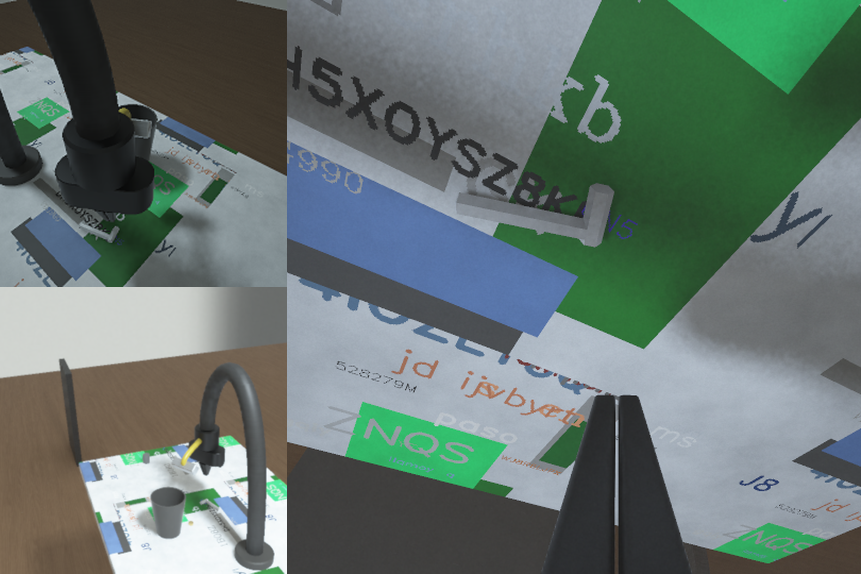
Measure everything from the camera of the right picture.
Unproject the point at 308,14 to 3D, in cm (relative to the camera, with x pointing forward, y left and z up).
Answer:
(12.5, 8.1, 8.4)

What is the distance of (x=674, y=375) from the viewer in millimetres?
216

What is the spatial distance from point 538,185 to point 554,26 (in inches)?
2.08

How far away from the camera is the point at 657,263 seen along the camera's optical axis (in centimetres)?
17.0

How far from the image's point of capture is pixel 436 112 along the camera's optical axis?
139 mm

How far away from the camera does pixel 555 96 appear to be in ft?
0.432

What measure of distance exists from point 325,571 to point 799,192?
1.102 metres

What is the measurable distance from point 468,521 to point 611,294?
1.053 m

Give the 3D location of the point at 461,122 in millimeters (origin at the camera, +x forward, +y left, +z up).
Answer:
(140, 39, 59)

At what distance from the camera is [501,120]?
0.455ft

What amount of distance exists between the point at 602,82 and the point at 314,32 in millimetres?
91

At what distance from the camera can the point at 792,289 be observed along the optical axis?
17.2cm

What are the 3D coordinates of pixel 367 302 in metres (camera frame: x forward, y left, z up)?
(0.198, 0.101, -0.008)

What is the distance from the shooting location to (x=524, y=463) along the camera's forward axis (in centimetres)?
28.7

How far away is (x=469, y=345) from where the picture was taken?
212 mm

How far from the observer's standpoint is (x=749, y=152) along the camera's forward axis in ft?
0.447

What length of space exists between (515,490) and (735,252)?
0.264 m

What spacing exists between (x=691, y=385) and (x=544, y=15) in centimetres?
19.1
